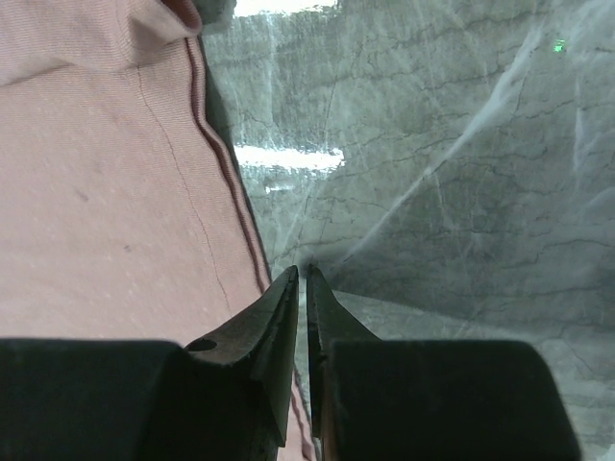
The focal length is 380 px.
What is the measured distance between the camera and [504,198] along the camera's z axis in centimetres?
10.9

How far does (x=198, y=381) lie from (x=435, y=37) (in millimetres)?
95

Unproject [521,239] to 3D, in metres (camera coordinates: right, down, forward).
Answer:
(0.062, 0.003, 0.113)

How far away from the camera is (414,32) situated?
0.096m

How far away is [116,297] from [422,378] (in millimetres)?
222

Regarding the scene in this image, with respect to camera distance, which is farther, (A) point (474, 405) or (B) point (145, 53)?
(B) point (145, 53)

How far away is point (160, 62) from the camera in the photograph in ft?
0.410

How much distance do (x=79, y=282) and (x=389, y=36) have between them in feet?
0.716

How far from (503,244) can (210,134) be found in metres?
0.101

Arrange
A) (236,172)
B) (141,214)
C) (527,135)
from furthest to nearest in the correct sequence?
(141,214) > (236,172) > (527,135)

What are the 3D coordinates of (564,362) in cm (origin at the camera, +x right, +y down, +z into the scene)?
(8.6, 4.6, 12.9)

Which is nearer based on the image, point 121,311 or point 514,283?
point 514,283

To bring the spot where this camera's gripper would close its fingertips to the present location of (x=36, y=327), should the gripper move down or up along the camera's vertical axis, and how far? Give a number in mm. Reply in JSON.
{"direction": "down", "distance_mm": 57}

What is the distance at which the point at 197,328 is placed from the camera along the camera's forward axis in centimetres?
20.1

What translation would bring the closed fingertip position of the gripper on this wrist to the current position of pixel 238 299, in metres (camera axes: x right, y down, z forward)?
(-0.030, 0.014, 0.024)

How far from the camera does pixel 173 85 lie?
125 mm

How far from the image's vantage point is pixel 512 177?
105mm

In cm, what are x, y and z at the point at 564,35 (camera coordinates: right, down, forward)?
(5.7, -4.4, 8.5)

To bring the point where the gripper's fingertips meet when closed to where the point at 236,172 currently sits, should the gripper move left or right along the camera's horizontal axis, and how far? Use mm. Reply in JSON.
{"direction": "left", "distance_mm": 24}

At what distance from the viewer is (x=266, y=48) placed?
11.2 cm

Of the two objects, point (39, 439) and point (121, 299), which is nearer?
point (39, 439)

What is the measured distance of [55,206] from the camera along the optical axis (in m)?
0.192

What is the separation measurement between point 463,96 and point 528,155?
0.023 meters

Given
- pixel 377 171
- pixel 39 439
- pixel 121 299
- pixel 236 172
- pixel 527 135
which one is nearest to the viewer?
pixel 39 439

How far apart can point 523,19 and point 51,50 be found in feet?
0.482

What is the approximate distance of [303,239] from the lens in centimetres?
14.4

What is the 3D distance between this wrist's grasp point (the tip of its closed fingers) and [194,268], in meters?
0.057
